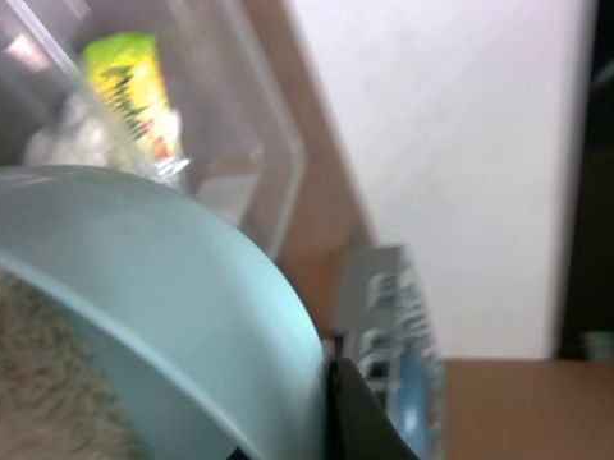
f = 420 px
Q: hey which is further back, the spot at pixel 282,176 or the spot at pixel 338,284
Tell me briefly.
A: the spot at pixel 338,284
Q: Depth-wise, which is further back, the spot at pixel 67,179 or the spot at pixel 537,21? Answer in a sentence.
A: That's the spot at pixel 537,21.
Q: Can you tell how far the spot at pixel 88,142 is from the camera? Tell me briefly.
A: Depth: 23.0 centimetres.
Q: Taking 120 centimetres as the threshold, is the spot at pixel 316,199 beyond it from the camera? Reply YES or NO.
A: NO
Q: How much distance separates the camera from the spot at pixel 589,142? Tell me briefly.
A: 63.5 centimetres or so.
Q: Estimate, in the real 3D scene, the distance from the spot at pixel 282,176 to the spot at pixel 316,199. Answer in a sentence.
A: My estimate is 30.4 centimetres.
